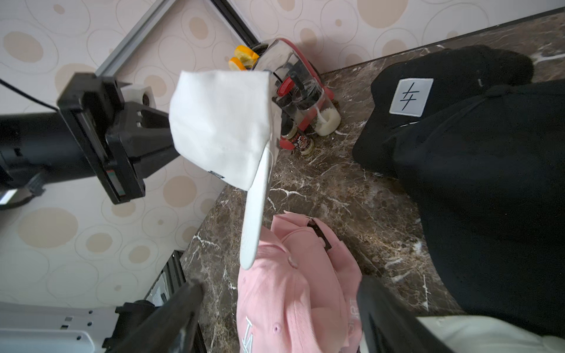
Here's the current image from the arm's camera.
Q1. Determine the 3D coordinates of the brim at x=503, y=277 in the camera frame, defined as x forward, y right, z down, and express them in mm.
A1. (176, 199, 85)

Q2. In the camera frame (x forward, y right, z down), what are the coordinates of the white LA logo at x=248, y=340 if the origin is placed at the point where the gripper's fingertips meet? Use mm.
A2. (119, -37, 116)

